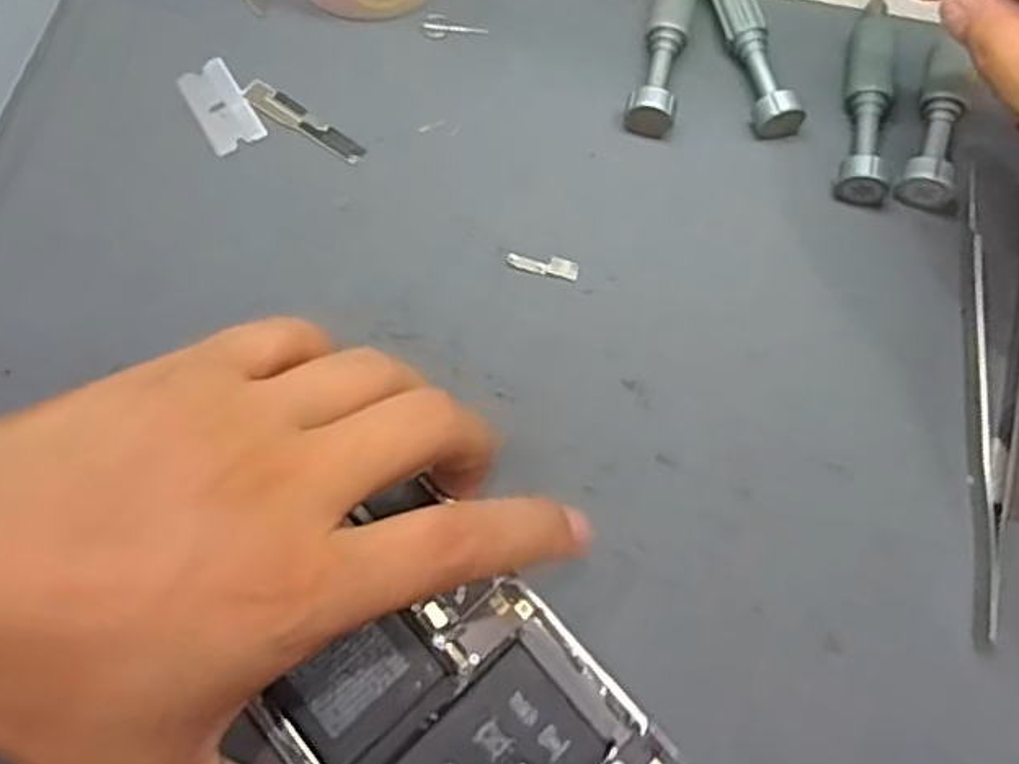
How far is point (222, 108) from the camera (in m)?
0.320
